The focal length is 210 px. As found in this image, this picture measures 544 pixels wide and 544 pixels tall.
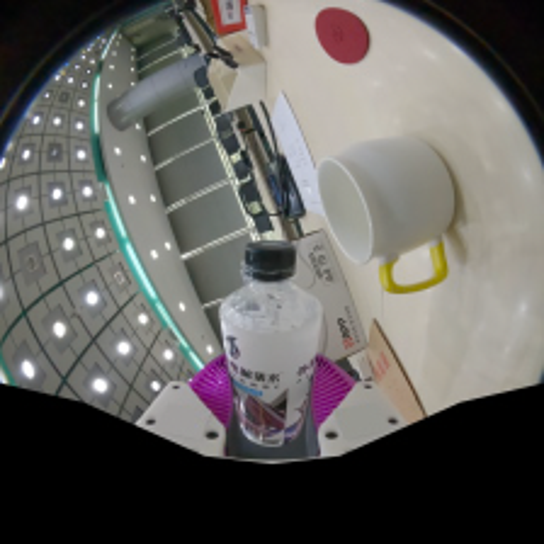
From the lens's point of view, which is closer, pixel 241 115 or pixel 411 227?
pixel 411 227

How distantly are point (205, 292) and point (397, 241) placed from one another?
5.527m

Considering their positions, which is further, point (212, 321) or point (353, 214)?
point (212, 321)

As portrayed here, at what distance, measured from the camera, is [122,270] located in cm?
266.4

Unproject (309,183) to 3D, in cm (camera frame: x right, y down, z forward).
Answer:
(8.3, -20.0, 45.3)

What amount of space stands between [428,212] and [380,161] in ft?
0.143

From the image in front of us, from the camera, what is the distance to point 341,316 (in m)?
0.479

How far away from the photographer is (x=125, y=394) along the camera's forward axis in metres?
1.651

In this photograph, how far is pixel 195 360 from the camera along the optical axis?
3.885 metres

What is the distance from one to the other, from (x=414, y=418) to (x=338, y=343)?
271mm

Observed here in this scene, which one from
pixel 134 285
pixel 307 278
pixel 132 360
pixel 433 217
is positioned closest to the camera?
pixel 433 217

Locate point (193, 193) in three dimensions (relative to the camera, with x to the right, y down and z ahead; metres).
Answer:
(-2.072, -2.008, 4.951)

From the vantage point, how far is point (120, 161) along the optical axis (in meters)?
3.006

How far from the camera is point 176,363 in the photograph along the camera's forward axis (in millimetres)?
3121

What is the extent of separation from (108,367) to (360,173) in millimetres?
2690

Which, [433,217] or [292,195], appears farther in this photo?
[292,195]

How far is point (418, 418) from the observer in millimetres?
220

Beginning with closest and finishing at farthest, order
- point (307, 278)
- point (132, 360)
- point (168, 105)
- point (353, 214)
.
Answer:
point (353, 214)
point (307, 278)
point (132, 360)
point (168, 105)

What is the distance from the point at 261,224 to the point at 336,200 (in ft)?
15.400

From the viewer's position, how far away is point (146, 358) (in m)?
2.438

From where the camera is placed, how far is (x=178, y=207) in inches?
196.06

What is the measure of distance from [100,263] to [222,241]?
10.564 ft

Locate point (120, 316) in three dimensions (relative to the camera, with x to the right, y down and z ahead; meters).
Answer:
(-2.051, 0.617, 2.240)
